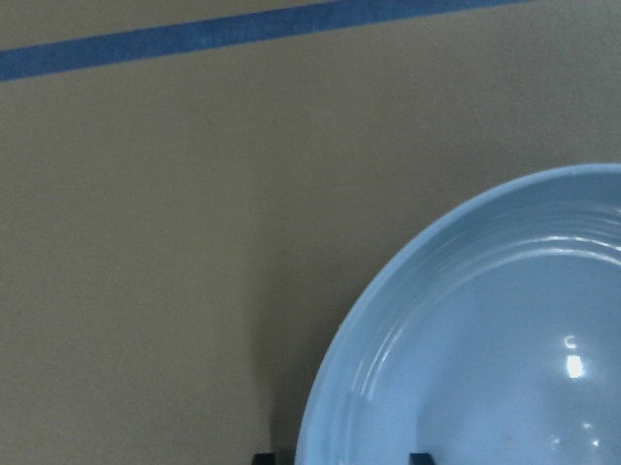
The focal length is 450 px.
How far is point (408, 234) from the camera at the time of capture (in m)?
0.16

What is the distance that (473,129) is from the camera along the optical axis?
165 mm

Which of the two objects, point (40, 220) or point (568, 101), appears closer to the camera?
point (40, 220)

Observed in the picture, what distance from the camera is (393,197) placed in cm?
16.2

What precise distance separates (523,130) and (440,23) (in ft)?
0.16

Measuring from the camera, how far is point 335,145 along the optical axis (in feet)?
0.52

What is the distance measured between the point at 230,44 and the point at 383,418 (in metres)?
0.14

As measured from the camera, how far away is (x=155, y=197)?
0.15 m

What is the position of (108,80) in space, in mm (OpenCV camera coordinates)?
(-67, -51, 149)

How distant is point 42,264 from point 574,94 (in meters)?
0.20

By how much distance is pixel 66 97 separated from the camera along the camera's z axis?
0.484ft

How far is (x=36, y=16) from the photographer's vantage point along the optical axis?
5.75 inches

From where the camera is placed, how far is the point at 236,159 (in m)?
0.15

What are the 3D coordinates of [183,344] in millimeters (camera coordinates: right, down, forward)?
(-43, 37, 154)

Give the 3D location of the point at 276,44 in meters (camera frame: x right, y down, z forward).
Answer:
(-0.012, -0.066, 0.155)

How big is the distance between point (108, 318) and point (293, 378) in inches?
2.60

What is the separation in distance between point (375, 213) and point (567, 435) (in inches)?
4.14

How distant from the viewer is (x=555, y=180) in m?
0.15

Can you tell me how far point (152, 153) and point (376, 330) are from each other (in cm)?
9.7
